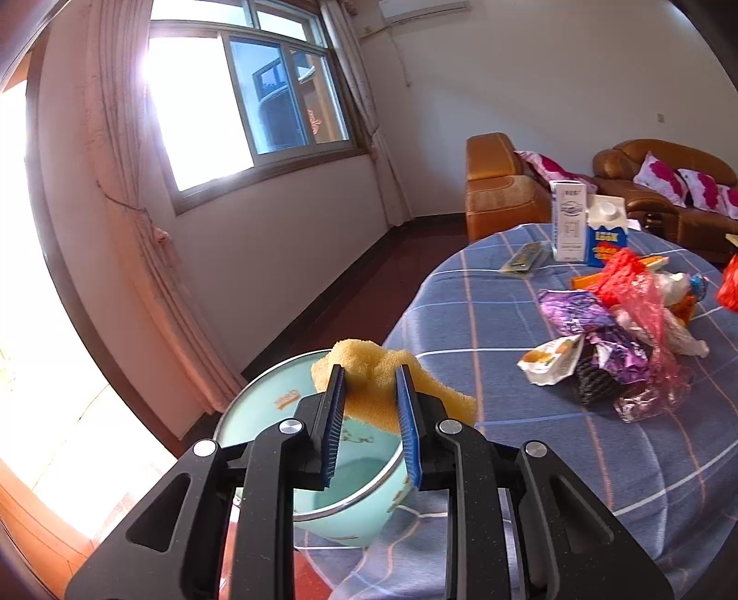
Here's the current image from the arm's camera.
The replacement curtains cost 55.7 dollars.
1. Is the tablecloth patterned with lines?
Yes, it is.
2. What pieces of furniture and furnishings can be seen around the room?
There are brown sofas, patterned cushions, pink curtains and a table covered with a cloth.
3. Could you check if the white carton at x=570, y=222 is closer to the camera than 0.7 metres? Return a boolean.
True
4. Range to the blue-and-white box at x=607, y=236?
Looks like 0.313 metres.
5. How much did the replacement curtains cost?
The replacement curtains cost 55.7 dollars.
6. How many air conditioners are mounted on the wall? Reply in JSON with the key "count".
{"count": 1}
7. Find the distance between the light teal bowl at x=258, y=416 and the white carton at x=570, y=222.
Somewhere around 0.525 metres.
